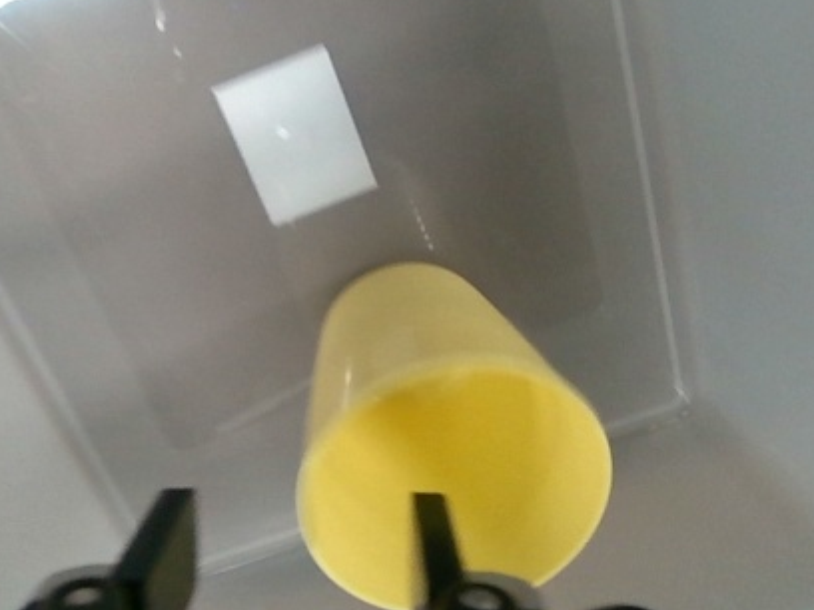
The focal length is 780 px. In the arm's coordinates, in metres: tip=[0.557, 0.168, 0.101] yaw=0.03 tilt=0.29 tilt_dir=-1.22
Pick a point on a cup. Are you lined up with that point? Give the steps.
Cup: pixel (435, 399)
Spot straight below the gripper: (300, 529)
Gap right in the picture ≈ 0.047 m
Gap up in the picture ≈ -0.014 m (measured in the arm's xy plane; from this camera angle, the point appears above the landing spot)
Picture right, in the arm's axes = (cos(yaw), sin(yaw)) = (cos(0.03), sin(0.03)) = (1.000, 0.030)
Picture up, in the arm's axes = (-sin(yaw), cos(yaw)) = (-0.030, 1.000)
Move = gap right · picture right + gap up · picture up = 0.047 · (1.000, 0.030) + (-0.014) · (-0.030, 1.000) = (0.047, -0.013) m
New position = tip + move = (0.557, 0.168) + (0.047, -0.013) = (0.604, 0.155) m
Distance to move = √(0.047² + (-0.013)²) = 0.049 m
Lined up (within 0.02 m)? 0.049 ≥ 0.02, so no
